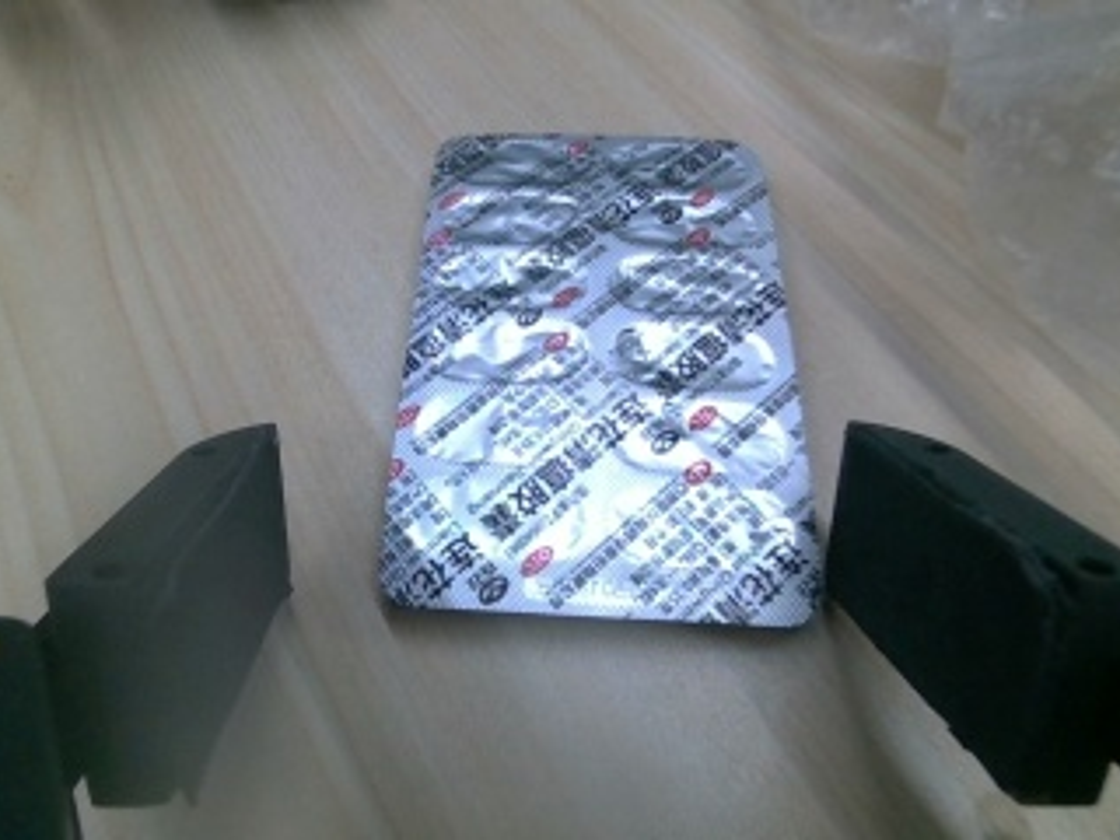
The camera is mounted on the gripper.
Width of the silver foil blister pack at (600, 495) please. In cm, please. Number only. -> 6.0
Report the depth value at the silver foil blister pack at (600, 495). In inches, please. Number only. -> 4.2
